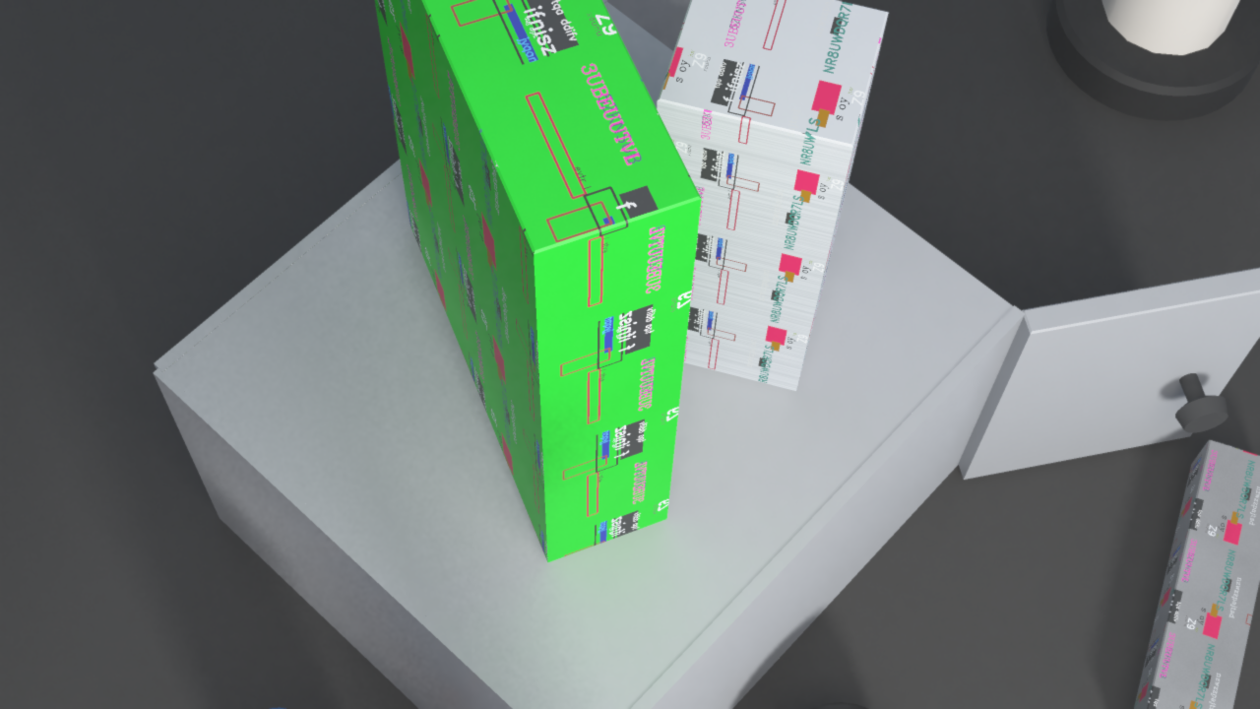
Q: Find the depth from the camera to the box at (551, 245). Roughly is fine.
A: 587 mm
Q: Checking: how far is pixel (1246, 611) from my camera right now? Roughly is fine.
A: 980 mm
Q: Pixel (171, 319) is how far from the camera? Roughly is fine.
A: 1090 mm
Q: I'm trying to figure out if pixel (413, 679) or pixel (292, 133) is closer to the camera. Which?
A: Pixel (413, 679)
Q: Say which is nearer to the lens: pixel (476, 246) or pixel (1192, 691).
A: Pixel (476, 246)
